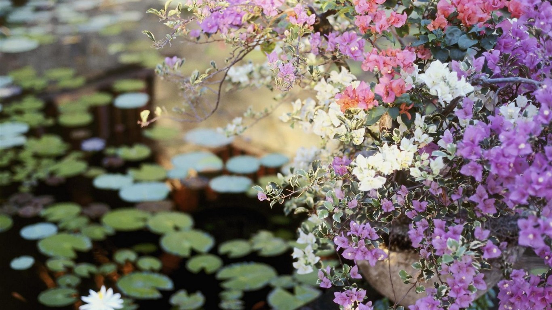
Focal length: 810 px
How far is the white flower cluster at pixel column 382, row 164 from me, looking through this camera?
roughly 1.89 meters
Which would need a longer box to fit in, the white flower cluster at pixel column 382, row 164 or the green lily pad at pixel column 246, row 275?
the green lily pad
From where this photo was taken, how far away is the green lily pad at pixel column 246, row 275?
roughly 3.02 meters
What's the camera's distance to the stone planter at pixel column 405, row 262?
roughly 2.27 meters
